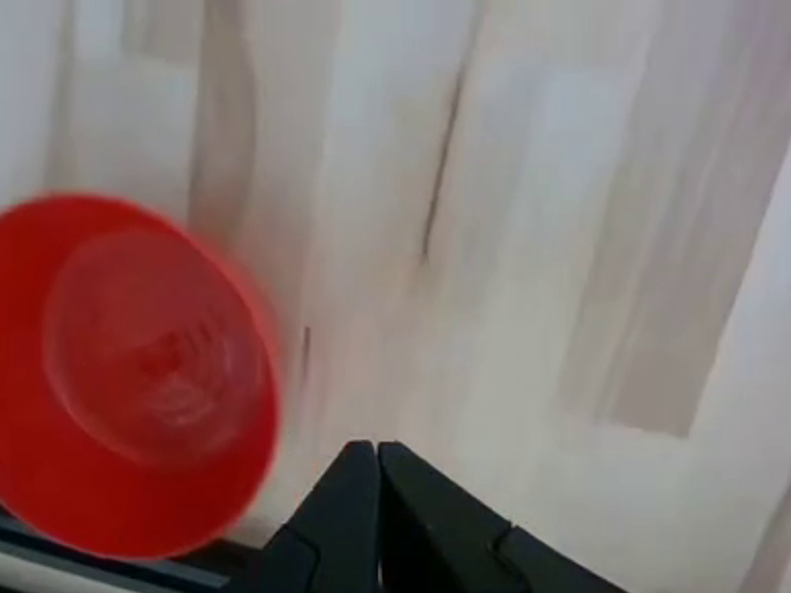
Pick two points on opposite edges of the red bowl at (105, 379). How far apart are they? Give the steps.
Physical size: about 10.9 cm
Edges: (13, 512), (195, 240)
Apparent size = sqrt((195 - 13)^2 + (512 - 240)^2) = 327 px
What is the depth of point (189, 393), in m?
0.245
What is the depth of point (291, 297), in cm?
22.7
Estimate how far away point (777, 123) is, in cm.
18.0
